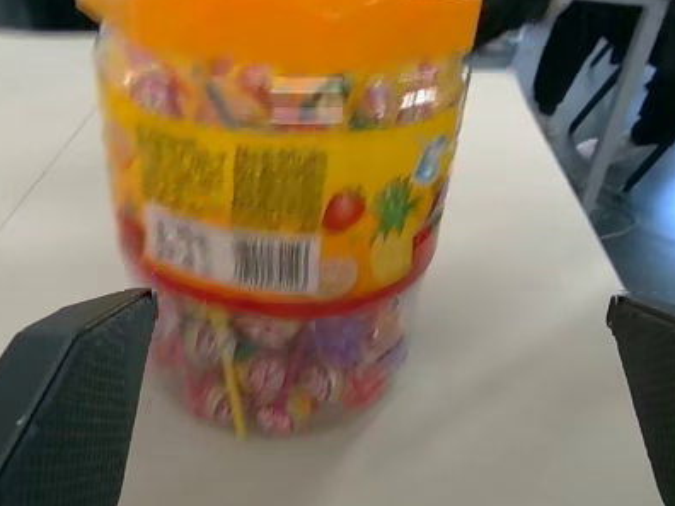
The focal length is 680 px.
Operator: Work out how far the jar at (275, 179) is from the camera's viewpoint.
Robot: 0.210 metres.
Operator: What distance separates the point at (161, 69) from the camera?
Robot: 0.199 metres.
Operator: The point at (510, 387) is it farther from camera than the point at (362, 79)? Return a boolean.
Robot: True
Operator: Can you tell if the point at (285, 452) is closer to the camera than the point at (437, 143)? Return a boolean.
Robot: False
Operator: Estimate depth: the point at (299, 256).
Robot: 0.227 metres.
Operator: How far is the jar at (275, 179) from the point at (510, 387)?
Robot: 0.195 metres.
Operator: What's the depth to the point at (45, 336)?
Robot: 0.073 metres.
